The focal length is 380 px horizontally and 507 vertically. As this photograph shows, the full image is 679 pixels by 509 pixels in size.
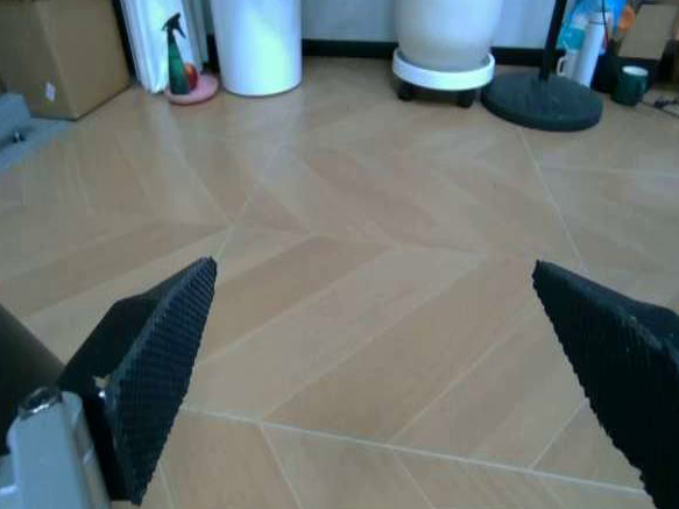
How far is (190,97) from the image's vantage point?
1497mm

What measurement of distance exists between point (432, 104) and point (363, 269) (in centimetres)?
87.8

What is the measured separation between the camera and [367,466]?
21.47 inches

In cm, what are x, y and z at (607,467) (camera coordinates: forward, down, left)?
(54.6, 23.4, -39.3)

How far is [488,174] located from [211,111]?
3.386 ft

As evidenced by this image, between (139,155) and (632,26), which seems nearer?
(139,155)

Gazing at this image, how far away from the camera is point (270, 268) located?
32.92 inches

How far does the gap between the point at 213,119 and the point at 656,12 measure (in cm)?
168.5

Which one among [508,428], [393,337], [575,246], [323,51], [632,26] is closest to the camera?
[508,428]

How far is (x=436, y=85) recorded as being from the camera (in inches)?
55.44

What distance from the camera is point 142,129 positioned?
4.430ft

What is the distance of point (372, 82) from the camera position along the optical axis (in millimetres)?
1679

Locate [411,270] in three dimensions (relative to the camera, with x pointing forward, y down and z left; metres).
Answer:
(0.833, 0.027, -0.160)

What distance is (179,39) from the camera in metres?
1.51

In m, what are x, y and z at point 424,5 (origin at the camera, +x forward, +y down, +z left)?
(1.321, -0.654, -0.298)

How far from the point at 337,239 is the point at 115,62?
127.7 centimetres

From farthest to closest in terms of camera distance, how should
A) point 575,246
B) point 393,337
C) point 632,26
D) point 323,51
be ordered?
1. point 323,51
2. point 632,26
3. point 575,246
4. point 393,337

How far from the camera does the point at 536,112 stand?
52.27 inches

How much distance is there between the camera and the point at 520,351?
68.7 centimetres

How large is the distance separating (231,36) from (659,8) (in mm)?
1619

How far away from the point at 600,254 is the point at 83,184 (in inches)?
54.58

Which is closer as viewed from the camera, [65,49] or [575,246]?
[575,246]

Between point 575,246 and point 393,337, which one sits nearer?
point 393,337
